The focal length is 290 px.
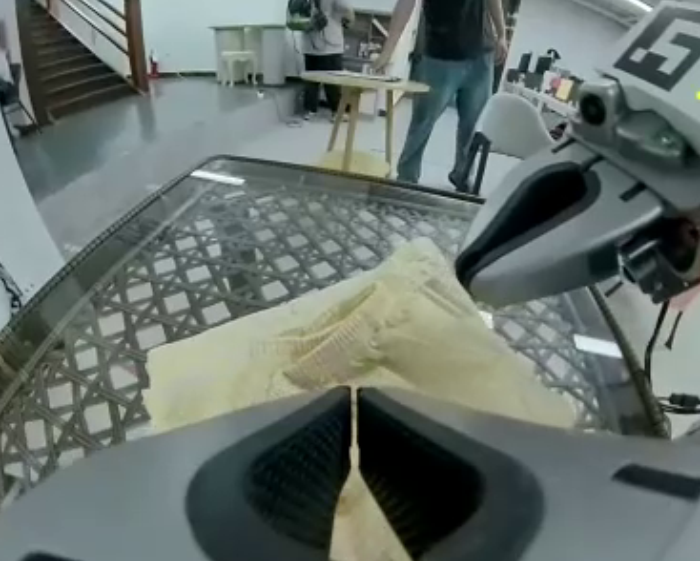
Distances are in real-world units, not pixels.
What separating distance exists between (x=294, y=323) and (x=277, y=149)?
222.3cm

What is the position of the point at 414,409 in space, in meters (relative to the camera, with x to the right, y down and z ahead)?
(0.021, 0.043, 0.091)

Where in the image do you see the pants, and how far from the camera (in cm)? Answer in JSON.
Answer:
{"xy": [376, 334], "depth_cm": 19.0}

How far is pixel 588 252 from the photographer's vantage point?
103 mm

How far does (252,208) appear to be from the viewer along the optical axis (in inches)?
14.84

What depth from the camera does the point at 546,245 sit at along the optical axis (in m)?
0.116

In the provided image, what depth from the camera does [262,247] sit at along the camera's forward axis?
326mm

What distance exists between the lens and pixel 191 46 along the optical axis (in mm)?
3015

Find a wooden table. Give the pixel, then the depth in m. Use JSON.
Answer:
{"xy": [369, 115], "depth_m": 3.145}

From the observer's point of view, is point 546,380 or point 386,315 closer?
point 386,315

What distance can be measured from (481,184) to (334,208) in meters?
0.896

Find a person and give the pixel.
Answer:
[451, 14]

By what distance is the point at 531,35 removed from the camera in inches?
135.74

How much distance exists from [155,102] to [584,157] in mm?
3707

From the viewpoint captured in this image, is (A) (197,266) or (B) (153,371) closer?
(B) (153,371)

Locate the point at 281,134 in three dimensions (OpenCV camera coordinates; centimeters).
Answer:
(-62.6, -132.3, 237.3)

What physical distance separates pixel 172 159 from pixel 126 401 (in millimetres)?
2075

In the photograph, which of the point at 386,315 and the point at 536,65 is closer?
the point at 386,315

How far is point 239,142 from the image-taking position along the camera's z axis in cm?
213.2

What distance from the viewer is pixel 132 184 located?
142.7 cm
